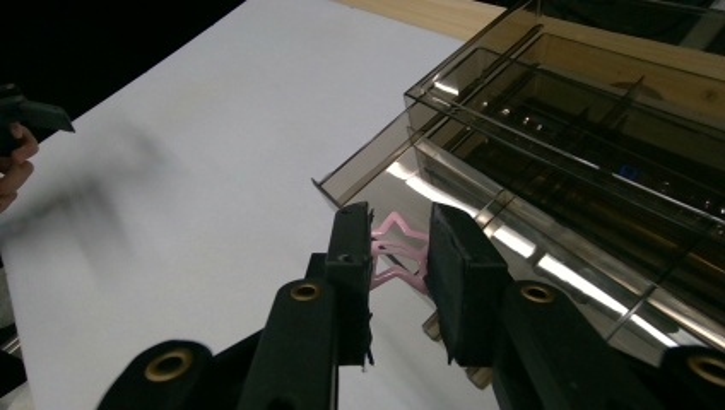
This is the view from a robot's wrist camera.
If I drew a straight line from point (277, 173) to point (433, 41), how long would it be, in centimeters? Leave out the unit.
22.0
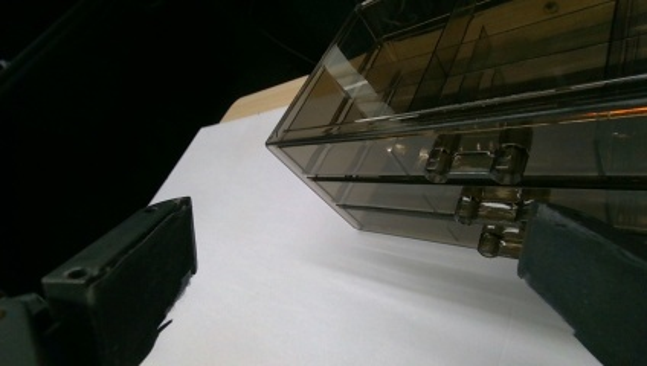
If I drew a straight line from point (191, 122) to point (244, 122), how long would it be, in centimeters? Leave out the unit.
77.8
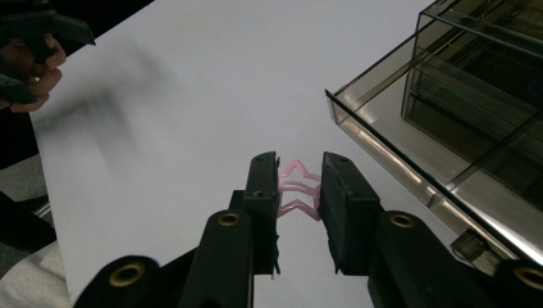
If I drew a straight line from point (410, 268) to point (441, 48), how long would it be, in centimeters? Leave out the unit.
18.3
